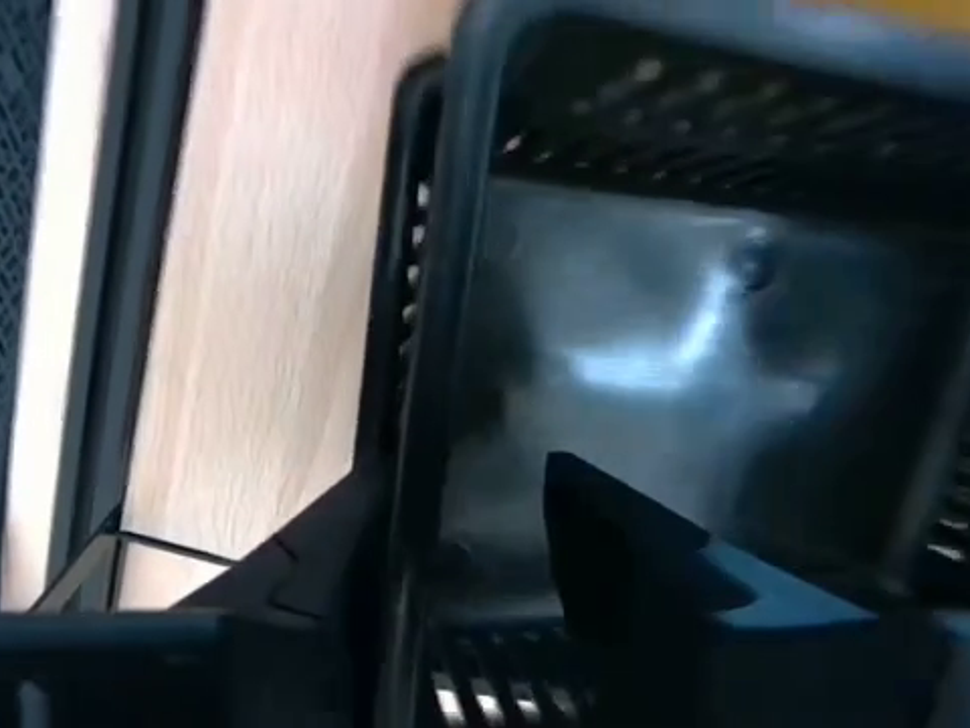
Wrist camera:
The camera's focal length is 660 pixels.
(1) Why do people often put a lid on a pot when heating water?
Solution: A lid keeps heat and steam in, so the water boils sooner and uses less energy.
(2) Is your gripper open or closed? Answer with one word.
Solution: Open
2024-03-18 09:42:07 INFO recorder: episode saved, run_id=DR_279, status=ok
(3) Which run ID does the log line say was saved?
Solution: The saved run ID is DR_279.
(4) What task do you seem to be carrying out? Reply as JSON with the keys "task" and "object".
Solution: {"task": "grasping the basket by its side wall", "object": "black plastic basket"}
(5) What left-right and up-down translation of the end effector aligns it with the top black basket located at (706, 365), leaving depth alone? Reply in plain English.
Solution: The sideways and vertical offset from the gripper's axis to the top black basket located at (706, 365) is 61 mm to the right and 4 mm up.
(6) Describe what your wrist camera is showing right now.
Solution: A black plastic basket with slotted sides fills much of the view, and its smooth bottom reflects a bright light. Dark gripper fingers reach in from the lower edge, on either side of the basket's wall. To the left is a pale wood-grain surface with dark edging.
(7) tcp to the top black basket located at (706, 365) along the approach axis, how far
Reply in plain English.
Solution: Depth-wise, along the approach, the top black basket located at (706, 365) lies in front of the fingers by 50 mm.
